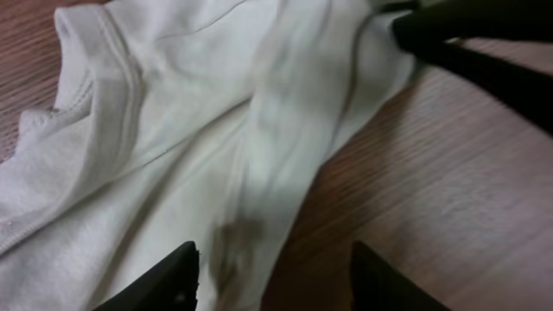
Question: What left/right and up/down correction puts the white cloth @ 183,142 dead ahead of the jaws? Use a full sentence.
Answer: To center the white cloth @ 183,142 on the tool axis, the gripper moves 1.5 inches to the left and 1.1 inches up.

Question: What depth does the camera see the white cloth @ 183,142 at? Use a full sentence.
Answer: The distance from the camera to the white cloth @ 183,142 is 4.5 inches.

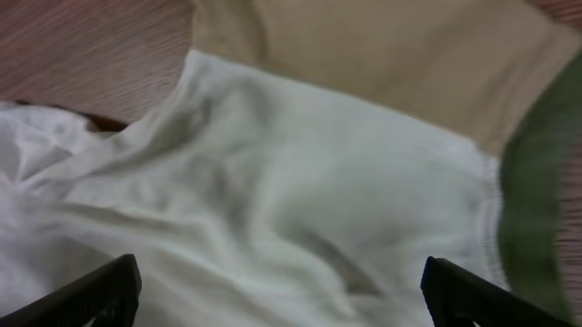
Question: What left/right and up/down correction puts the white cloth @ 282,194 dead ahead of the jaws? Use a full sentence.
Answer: To center the white cloth @ 282,194 on the tool axis, the gripper moves 0.1 inches to the left and 0.1 inches up.

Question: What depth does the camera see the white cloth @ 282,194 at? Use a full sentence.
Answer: The distance from the camera to the white cloth @ 282,194 is 5.3 inches.

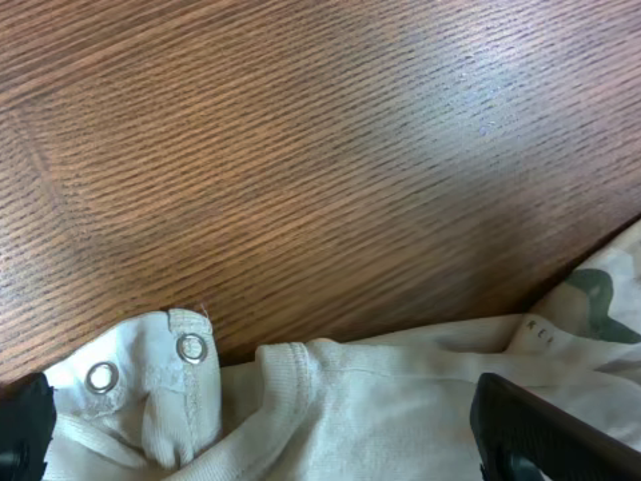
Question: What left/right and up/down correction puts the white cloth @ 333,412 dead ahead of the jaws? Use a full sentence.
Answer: To center the white cloth @ 333,412 on the tool axis, the gripper moves 0.8 inches to the right and 1.3 inches down.

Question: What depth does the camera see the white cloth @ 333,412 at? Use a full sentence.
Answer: The distance from the camera to the white cloth @ 333,412 is 5.2 inches.

